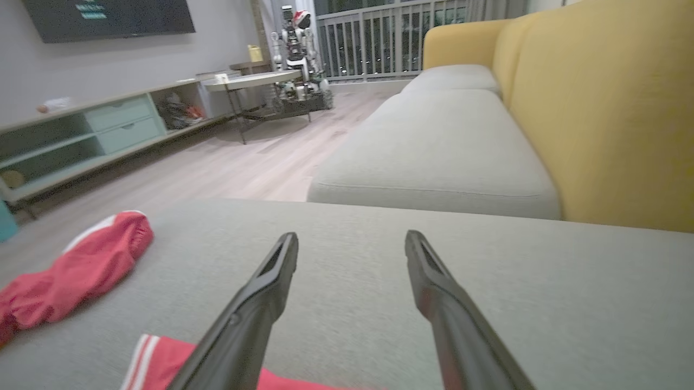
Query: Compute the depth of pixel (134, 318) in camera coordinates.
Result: Estimated at 0.297 meters.
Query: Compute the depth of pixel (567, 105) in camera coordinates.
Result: Estimated at 0.573 meters.
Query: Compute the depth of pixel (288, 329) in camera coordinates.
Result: Estimated at 0.260 meters.
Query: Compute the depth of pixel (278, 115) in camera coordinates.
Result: Estimated at 2.765 meters.
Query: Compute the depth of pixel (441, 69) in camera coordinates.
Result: Estimated at 2.175 meters.
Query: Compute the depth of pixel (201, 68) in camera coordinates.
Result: Estimated at 2.650 meters.
